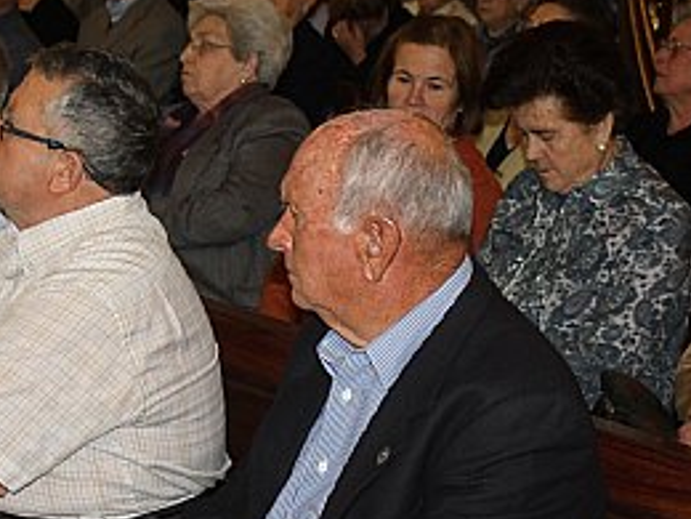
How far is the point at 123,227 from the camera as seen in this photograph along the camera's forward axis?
3.33 metres

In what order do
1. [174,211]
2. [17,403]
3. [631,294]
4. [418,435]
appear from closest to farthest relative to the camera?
1. [418,435]
2. [17,403]
3. [631,294]
4. [174,211]

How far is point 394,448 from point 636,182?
1591 mm

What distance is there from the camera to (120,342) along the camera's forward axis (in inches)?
125

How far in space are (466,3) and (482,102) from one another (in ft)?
13.9

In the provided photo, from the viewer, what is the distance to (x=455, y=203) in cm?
275

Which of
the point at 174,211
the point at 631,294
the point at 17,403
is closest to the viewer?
the point at 17,403

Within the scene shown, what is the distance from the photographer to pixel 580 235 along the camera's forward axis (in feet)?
13.4

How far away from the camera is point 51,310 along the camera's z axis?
3155mm

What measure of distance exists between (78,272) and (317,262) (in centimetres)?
61

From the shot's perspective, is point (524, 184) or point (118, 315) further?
point (524, 184)

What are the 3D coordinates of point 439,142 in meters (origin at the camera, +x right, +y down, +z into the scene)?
(0.12, -0.15, 2.78)

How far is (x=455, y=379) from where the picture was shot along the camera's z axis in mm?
2649

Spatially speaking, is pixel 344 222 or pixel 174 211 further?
pixel 174 211

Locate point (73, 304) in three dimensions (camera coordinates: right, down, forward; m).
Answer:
(-0.41, 0.07, 3.16)

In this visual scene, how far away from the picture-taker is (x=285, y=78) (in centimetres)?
695

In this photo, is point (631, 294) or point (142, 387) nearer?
point (142, 387)

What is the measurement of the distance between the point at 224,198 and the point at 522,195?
1.03 metres

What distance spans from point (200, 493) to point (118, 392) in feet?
0.99

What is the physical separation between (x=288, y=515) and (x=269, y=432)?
144 mm

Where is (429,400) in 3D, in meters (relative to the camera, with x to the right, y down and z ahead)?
(0.11, 0.18, 2.66)

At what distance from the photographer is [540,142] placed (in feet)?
13.7

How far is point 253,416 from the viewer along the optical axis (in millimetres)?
3832
